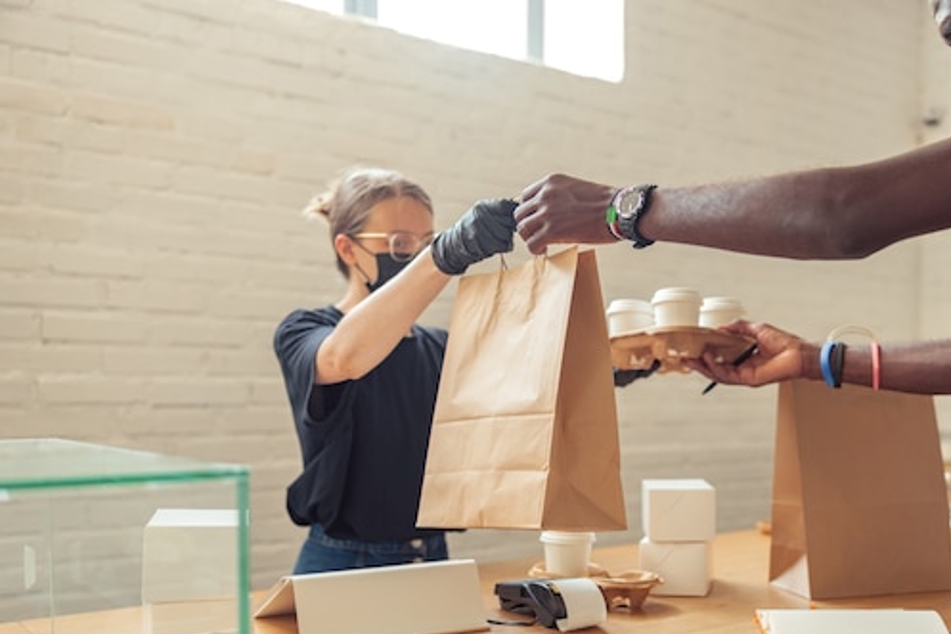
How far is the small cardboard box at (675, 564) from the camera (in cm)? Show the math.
Edge pixels: (638, 566), (712, 566)
Real span: about 12.5 cm
Apparent span = 712 - 638 = 74 px
Focal length: about 980 px
Depth = focal length * real span / apparent span = 980 * 12.5 / 74 = 165.5 cm
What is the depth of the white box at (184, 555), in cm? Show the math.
Edge pixels: (142, 555), (237, 555)
Real span: about 7.4 cm
Apparent span = 237 - 142 = 95 px
Depth = focal length * real span / apparent span = 980 * 7.4 / 95 = 76.3 cm
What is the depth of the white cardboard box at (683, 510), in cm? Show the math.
Edge pixels: (641, 510), (716, 510)
Real span: about 12.4 cm
Apparent span = 716 - 641 = 75 px
Depth = focal length * real span / apparent span = 980 * 12.4 / 75 = 162.0 cm
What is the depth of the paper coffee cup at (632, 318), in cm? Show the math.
Edge pixels: (606, 318), (653, 318)
Real span: about 8.2 cm
Apparent span = 653 - 606 = 47 px
Depth = focal length * real span / apparent span = 980 * 8.2 / 47 = 171.0 cm
